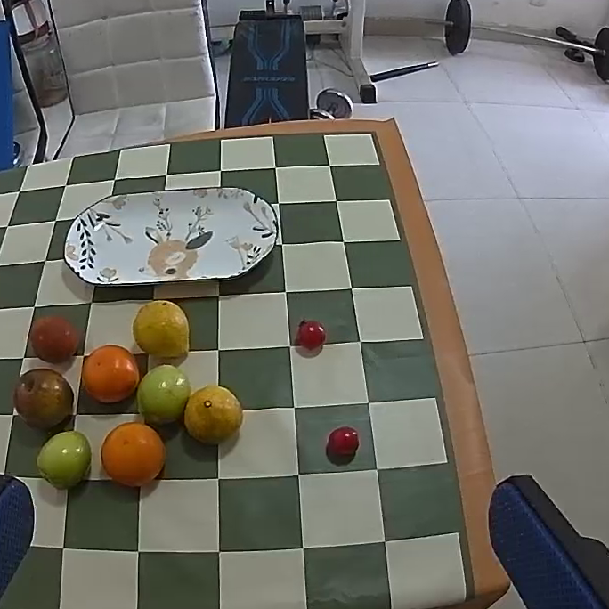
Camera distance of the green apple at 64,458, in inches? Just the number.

20.0

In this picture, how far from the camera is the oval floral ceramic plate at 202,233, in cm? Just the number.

70.0

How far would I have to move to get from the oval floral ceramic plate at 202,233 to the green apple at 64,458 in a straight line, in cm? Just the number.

33.6

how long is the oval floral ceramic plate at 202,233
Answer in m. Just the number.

0.276

